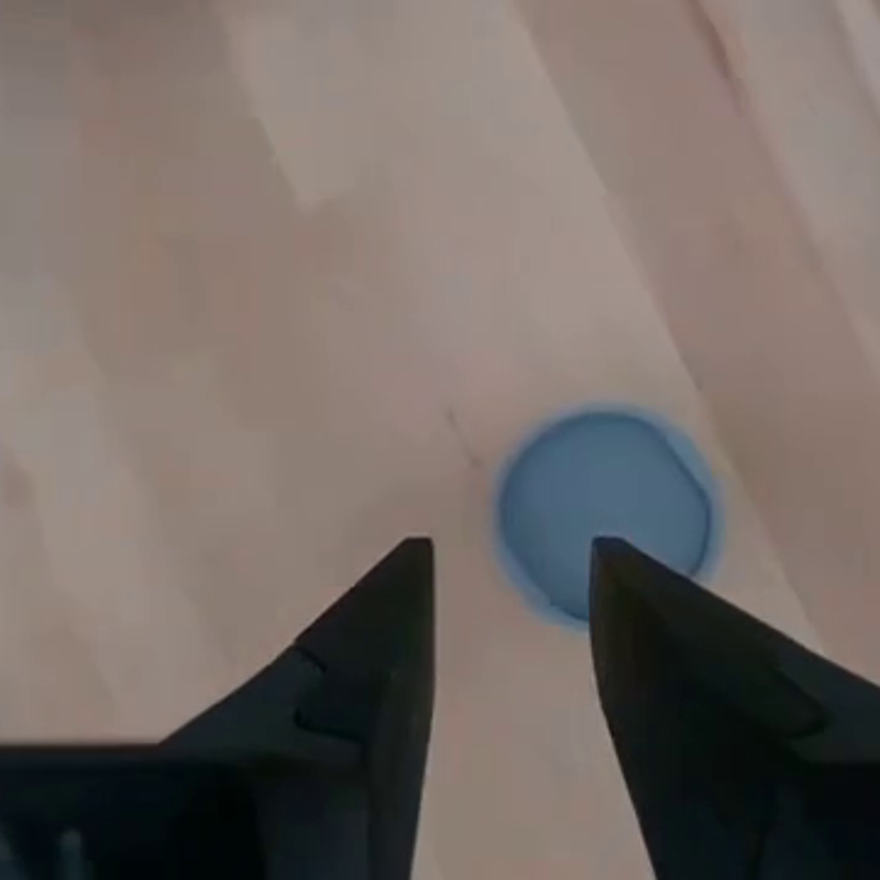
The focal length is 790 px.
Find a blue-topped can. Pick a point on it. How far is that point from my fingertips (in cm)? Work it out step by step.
Where the fingertips would meet: pixel (509, 569), depth ~ 10.9 cm
Blue-topped can: pixel (607, 509), depth ~ 22.9 cm
Ahead = object depth - fingertip depth = 22.9 - 10.9 = 12.0 cm
Right of the fingertips ~ 4.0 cm
Down from the fingertips ~ 0.3 cm
Straight-line distance = sqrt(ahead**2 + right**2 + down**2) = sqrt(12.0**2 + 4.0**2 + 0.3**2) = 12.7 cm
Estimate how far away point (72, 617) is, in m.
0.297
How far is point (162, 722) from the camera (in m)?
0.291
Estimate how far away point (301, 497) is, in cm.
27.7
